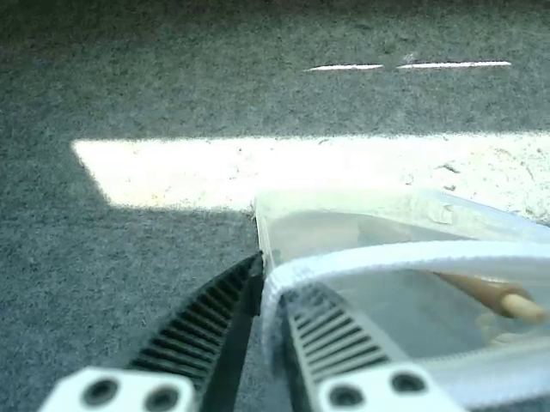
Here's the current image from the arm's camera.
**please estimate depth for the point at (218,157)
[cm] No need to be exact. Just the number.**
31

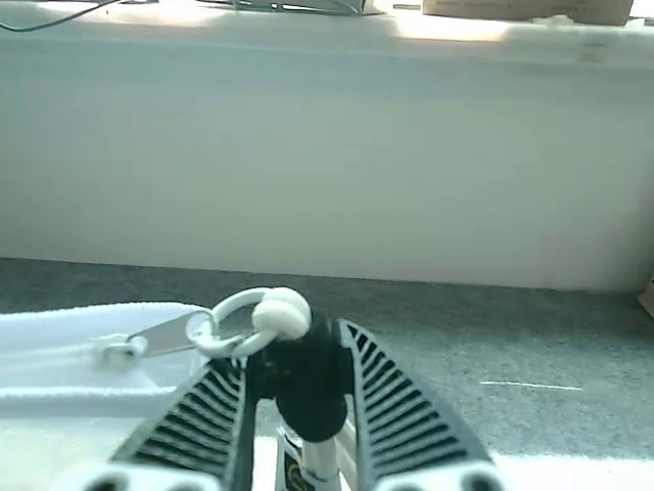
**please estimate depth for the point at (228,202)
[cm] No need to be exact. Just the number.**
85

